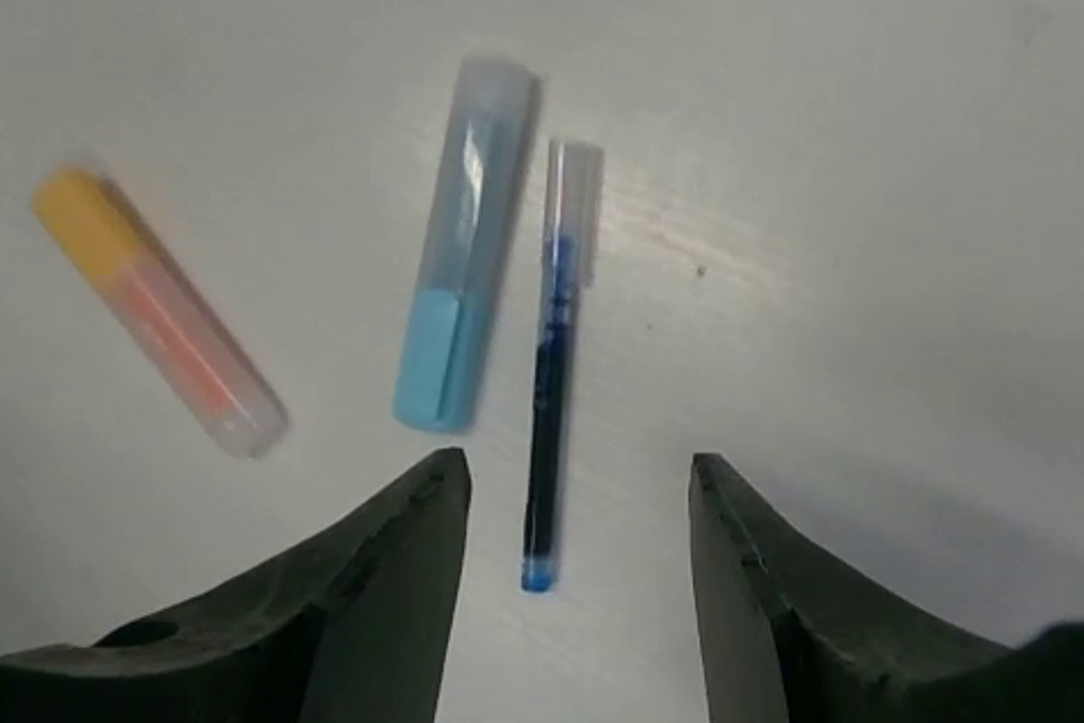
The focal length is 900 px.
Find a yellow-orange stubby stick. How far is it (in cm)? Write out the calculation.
Location: (154, 310)
Opposite edges: (52, 172), (271, 445)
Span in the image = sqrt((271 - 52)^2 + (445 - 172)^2) = 350 px
Actual span: about 12.1 cm
Depth = focal length * actual span / span in the image = 900 * 12.1 / 350 = 31.1 cm
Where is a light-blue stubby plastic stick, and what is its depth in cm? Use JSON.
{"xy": [460, 264], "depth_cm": 28.1}
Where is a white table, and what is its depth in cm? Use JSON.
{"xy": [1005, 92], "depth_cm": 25.2}
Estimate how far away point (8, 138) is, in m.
0.326
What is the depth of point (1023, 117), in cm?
25.1
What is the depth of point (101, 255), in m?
0.302
